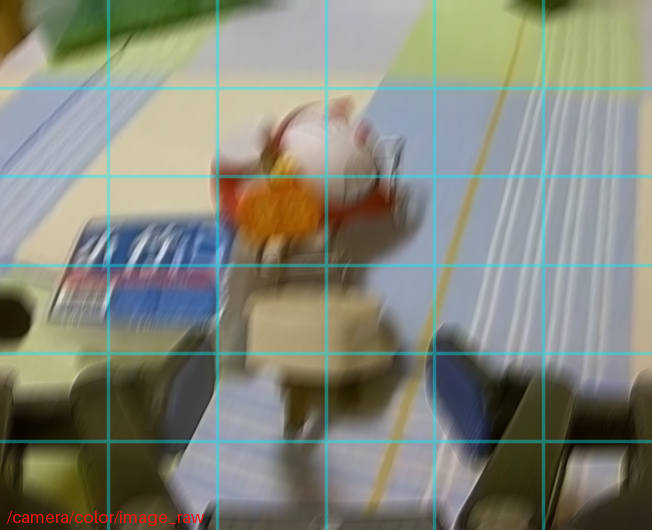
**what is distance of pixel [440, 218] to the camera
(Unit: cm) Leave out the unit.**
25.9

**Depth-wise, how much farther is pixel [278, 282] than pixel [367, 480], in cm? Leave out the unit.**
4.1

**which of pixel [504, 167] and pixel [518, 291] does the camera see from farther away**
pixel [504, 167]

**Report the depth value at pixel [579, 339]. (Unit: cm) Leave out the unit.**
20.6

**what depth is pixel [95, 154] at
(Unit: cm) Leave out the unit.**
34.4

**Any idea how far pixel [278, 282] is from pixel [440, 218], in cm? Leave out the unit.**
7.8

